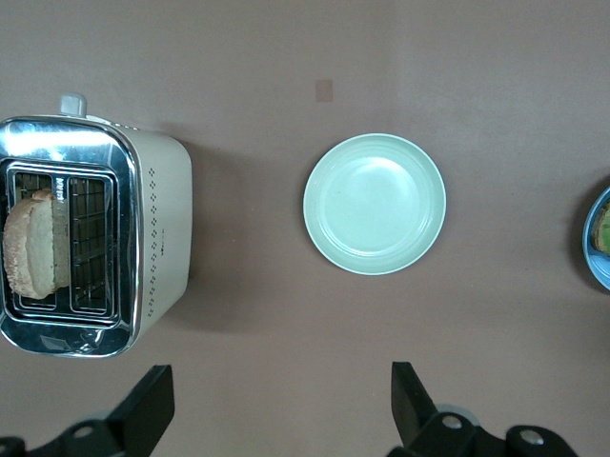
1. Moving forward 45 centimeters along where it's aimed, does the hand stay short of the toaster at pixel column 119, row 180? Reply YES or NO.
NO
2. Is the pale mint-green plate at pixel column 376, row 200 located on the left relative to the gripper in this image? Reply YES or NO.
NO
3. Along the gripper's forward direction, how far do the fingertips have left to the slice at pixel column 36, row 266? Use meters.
The along-axis distance from the fingertips to the slice at pixel column 36, row 266 works out to 0.176 meters.
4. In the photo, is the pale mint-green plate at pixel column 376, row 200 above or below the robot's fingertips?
In the photo, the pale mint-green plate at pixel column 376, row 200 is above the robot's fingertips.
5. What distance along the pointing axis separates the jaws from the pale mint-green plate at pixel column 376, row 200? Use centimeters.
For the fingertips to be even with the pale mint-green plate at pixel column 376, row 200, the arm must advance 37.4 centimeters.
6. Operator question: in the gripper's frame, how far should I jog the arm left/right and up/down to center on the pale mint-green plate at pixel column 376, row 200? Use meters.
The in-plane displacement from the gripper axis to the pale mint-green plate at pixel column 376, row 200 amounts to 0.107 meters right and 0.076 meters up.
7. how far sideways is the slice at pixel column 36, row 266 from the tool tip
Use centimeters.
Seen from the wrist camera, the slice at pixel column 36, row 266 is offset from the fingertips by 24.1 centimeters left.
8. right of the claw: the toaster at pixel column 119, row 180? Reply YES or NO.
NO
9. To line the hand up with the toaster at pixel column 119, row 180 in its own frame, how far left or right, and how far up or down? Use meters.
The alignment correction needed for the toaster at pixel column 119, row 180 in the end effector's frame is 0.172 meters left and 0.096 meters up.
